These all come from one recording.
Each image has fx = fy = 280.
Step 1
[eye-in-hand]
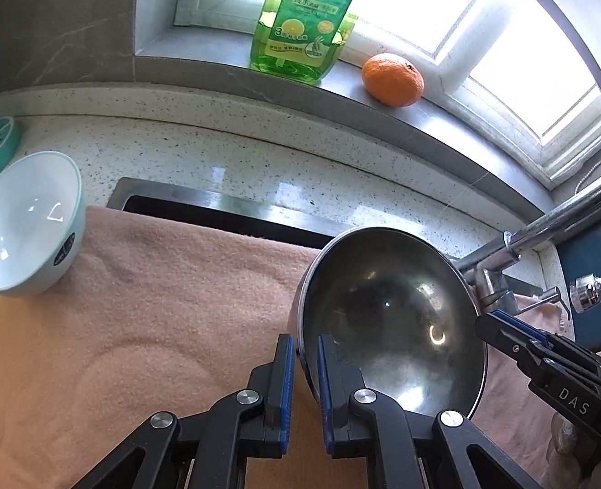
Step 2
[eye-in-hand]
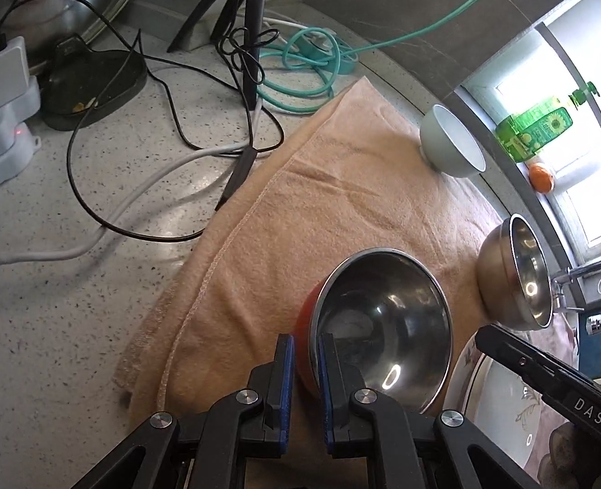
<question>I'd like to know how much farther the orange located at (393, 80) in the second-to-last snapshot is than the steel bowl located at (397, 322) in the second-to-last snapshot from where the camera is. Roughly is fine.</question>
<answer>9 cm</answer>
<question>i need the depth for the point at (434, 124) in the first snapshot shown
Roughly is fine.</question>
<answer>33 cm</answer>
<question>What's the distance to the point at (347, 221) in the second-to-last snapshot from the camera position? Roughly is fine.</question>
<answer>31 cm</answer>
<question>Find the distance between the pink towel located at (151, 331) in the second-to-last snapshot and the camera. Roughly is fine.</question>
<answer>16 cm</answer>
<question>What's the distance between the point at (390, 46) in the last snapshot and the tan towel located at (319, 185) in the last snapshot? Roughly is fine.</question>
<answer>42 cm</answer>
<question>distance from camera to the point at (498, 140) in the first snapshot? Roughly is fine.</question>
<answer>39 cm</answer>
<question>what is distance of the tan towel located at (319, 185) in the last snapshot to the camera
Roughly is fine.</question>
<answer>24 cm</answer>
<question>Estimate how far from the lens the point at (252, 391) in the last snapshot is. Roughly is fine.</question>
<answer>8 cm</answer>
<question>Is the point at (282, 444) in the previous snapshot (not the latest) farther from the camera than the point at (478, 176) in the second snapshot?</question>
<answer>no</answer>
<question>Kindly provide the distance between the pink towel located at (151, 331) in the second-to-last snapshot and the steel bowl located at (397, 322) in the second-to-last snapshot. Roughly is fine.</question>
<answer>17 cm</answer>
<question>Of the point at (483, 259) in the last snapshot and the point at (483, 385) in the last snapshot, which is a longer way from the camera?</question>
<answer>the point at (483, 259) in the last snapshot</answer>
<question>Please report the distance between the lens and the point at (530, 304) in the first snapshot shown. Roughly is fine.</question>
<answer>30 cm</answer>
